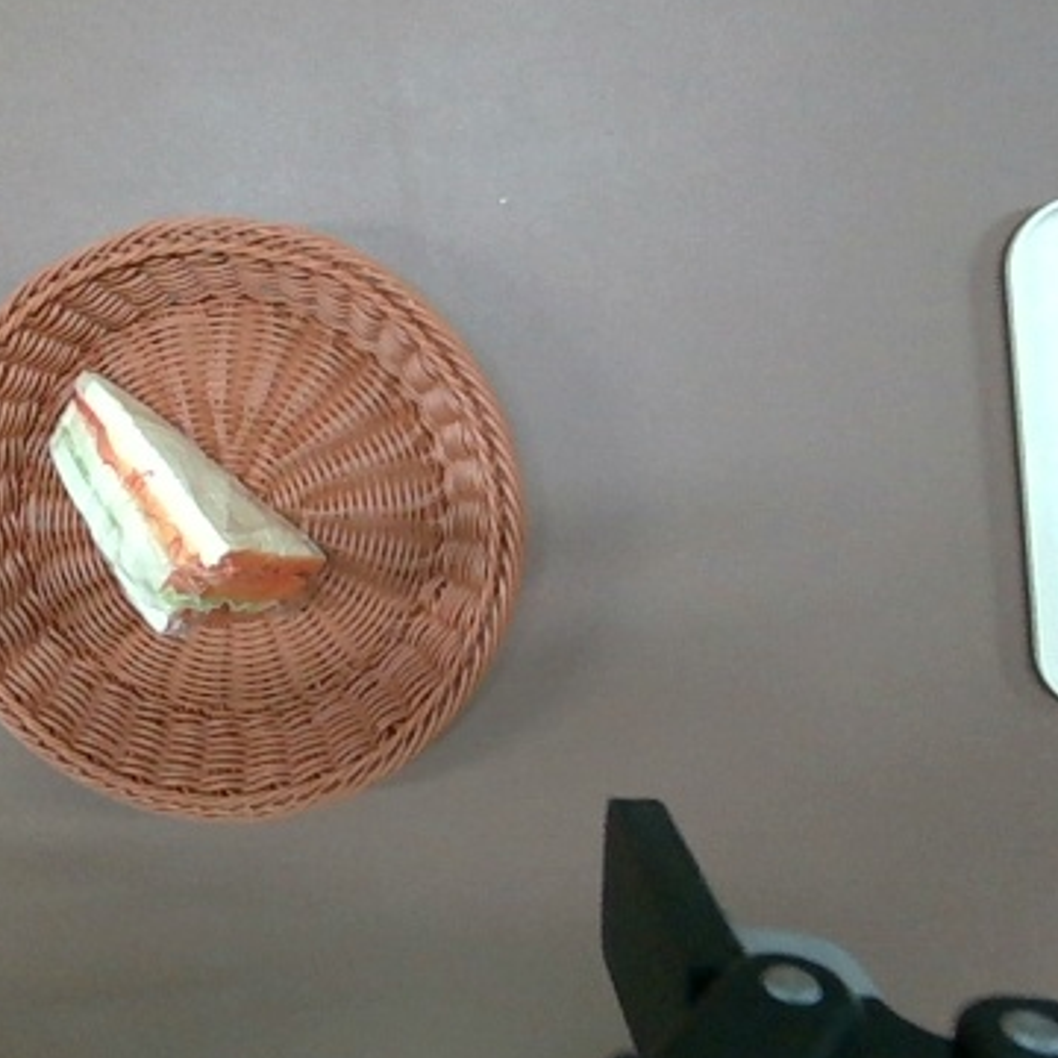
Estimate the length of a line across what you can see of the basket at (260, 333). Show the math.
Real size ≈ 29.0 cm
Opposite edges: (86, 250), (355, 788)
Apparent size = √((355 - 86)² + (788 - 250)²) = 602 px
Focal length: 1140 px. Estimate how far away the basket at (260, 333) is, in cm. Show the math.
Depth = focal length · real size / apparent size = 1140 · 29.0 / 602 = 54.9 cm
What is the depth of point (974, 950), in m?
0.614
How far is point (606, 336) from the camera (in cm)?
58.1
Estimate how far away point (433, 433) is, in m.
0.569
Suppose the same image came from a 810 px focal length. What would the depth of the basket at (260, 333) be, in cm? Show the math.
Depth = focal length · real size / apparent size = 810 · 29.0 / 602 = 39.0 cm
